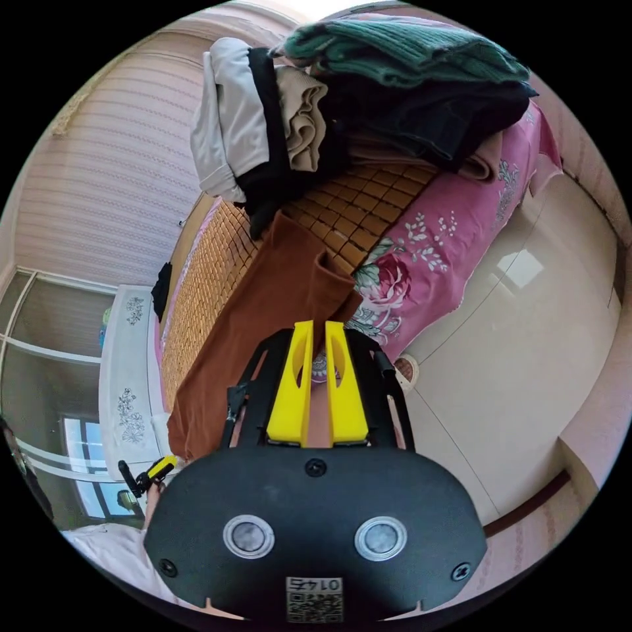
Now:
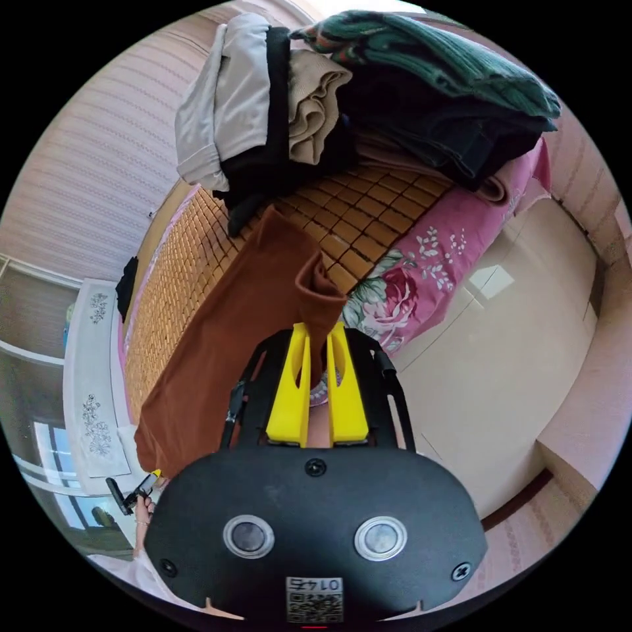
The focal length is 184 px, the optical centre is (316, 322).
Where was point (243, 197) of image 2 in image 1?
[259, 206]
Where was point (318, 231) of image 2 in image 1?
[322, 229]
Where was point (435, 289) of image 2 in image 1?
[427, 271]
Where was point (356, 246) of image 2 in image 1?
[353, 238]
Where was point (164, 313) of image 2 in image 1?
[198, 310]
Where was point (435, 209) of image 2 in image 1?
[422, 195]
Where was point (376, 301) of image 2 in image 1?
[371, 284]
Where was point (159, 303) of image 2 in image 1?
[194, 301]
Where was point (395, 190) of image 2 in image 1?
[386, 184]
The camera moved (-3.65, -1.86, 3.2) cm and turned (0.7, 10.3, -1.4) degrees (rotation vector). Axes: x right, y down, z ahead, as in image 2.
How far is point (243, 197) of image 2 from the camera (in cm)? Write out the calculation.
In image 1: (259, 206)
Lens distortion: too large to triangulate
Depth by eye: about 27.9 cm
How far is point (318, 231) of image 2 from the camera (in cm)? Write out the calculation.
In image 1: (322, 229)
Lens distortion: too large to triangulate
Depth by eye: about 23.1 cm
